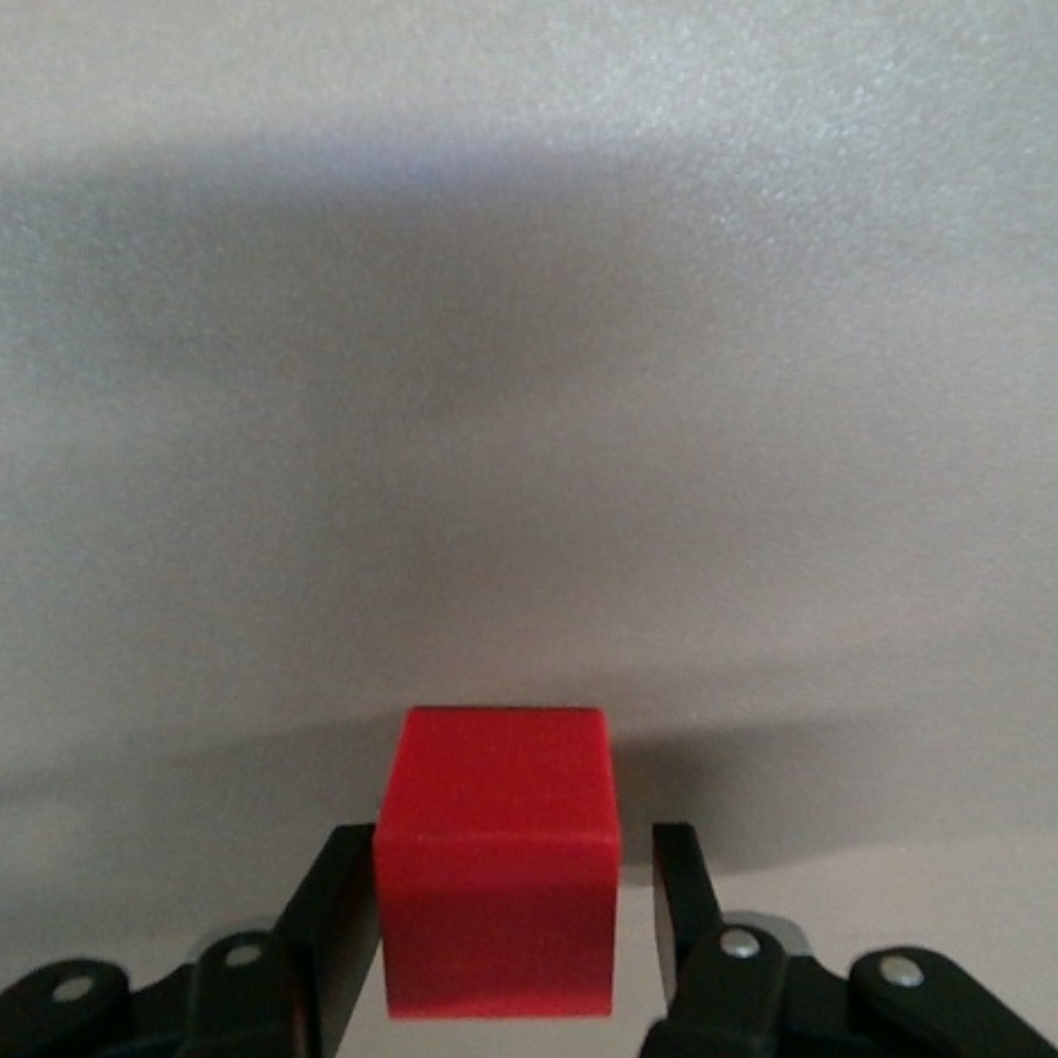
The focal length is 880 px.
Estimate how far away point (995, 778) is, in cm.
15.7
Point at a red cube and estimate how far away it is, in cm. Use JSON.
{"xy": [499, 864], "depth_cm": 12.6}
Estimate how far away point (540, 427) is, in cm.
13.2
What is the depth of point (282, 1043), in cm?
9.0
